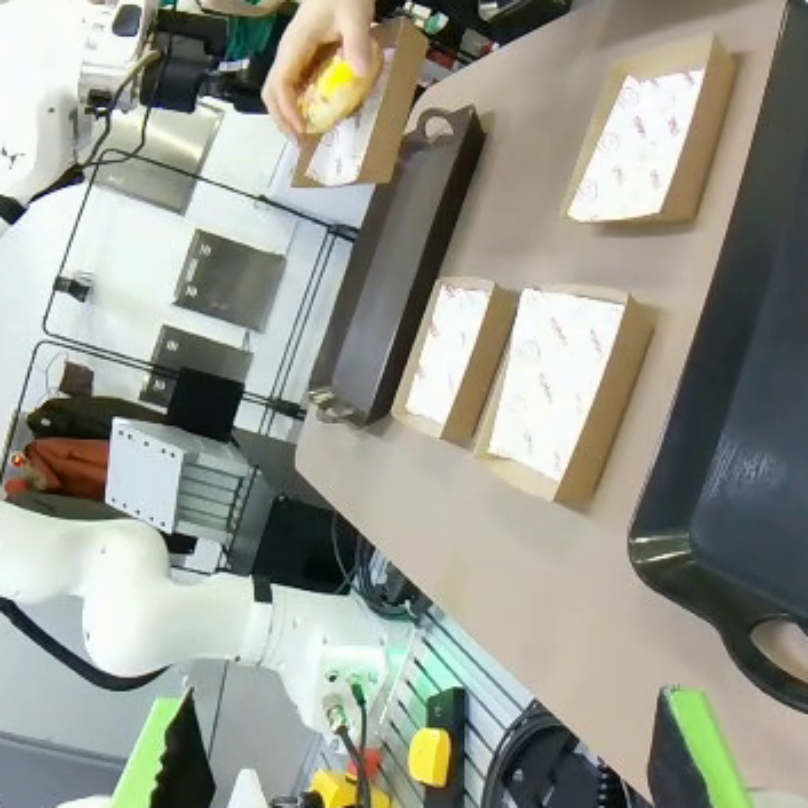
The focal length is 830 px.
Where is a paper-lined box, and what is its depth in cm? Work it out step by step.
Location: (456, 358)
Opposite edges: (429, 434), (482, 283)
Span in pixels = sqrt((482 - 429)^2 + (434 - 283)^2) = 160 px
Physical span: about 14.6 cm
Distance = focal length * physical span / span in pixels = 830 * 14.6 / 160 = 75.7 cm
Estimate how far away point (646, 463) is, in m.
0.497
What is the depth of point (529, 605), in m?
0.569
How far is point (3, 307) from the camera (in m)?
3.705
